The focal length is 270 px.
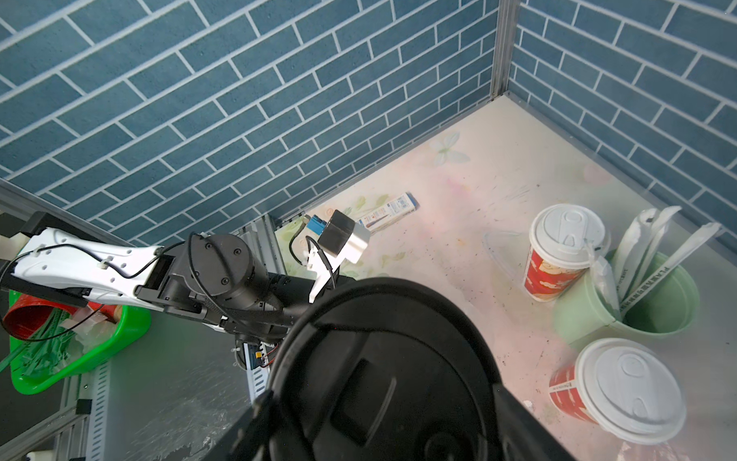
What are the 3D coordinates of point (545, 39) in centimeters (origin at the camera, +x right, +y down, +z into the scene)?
(38.9, -39.0, 60.4)

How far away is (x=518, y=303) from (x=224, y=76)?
652 mm

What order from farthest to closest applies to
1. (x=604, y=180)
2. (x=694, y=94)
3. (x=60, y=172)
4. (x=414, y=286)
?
(x=604, y=180) > (x=60, y=172) > (x=694, y=94) > (x=414, y=286)

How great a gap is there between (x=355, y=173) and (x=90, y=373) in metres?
0.785

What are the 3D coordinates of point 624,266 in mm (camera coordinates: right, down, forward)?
(326, 42, 336)

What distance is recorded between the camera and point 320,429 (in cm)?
8.2

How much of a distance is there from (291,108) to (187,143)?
0.697 feet

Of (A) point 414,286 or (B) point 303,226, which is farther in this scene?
(B) point 303,226

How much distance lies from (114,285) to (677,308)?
2.242ft

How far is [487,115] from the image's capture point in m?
0.734

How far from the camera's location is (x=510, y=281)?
0.514 m

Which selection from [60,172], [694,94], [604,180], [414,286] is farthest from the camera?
[604,180]

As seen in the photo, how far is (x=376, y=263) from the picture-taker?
23.80 inches

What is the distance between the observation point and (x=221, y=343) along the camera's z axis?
1.973 ft

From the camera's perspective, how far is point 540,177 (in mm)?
606

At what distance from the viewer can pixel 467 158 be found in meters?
0.683

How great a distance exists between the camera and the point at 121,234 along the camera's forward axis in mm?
613

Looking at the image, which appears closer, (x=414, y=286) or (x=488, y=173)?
(x=414, y=286)

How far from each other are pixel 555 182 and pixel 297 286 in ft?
1.898

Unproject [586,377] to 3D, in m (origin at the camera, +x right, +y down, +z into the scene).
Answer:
(0.234, 0.147, 0.279)

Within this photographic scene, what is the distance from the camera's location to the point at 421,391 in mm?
86

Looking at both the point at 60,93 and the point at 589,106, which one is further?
the point at 589,106

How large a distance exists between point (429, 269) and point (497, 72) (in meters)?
0.555
